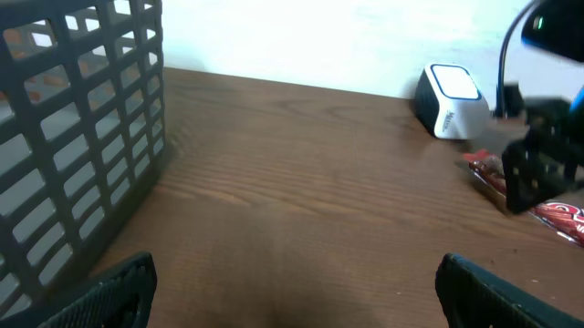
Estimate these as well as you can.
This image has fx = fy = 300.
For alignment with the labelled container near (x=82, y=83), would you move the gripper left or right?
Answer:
left
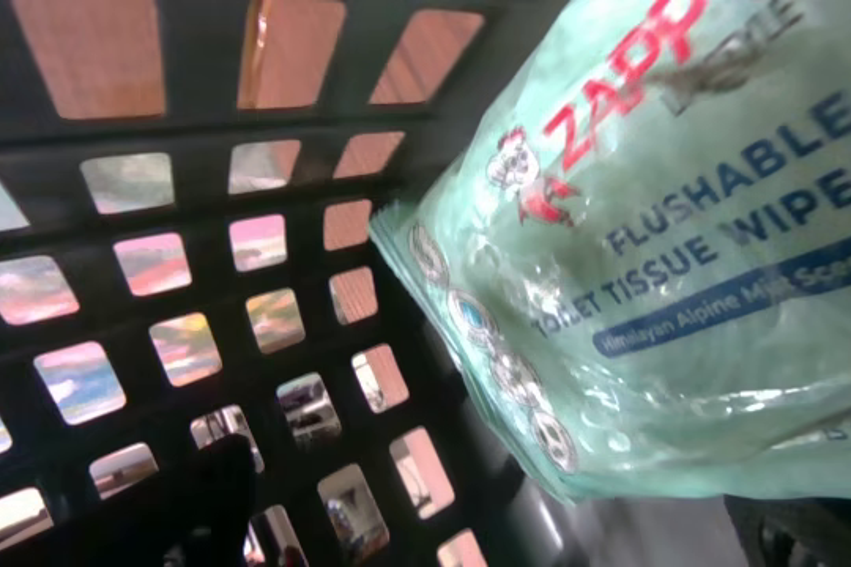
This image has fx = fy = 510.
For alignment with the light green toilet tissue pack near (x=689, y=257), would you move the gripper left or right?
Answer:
right
